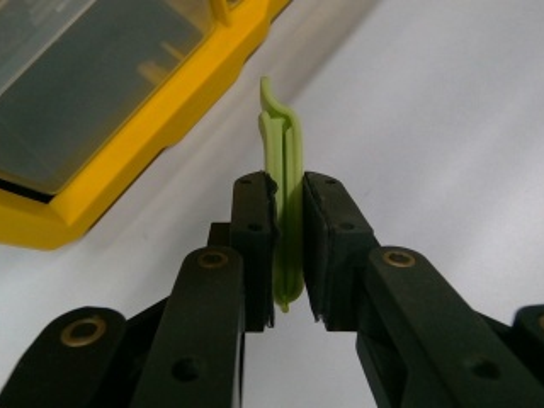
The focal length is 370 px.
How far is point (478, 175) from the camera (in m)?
0.174
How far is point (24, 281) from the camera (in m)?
0.185
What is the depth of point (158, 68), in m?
0.167
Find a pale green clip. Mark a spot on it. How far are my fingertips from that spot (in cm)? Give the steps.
Where the fingertips would meet: at (291, 228), depth ~ 11.4 cm
Pale green clip: at (281, 131), depth ~ 9.4 cm
Ahead = object depth - fingertip depth = 9.4 - 11.4 = -2.0 cm
Right of the fingertips ~ -0.4 cm
Down from the fingertips ~ -2.6 cm
Straight-line distance = sqrt(ahead**2 + right**2 + down**2) = sqrt((-2.0)**2 + (-0.4)**2 + (-2.6)**2) = 3.3 cm
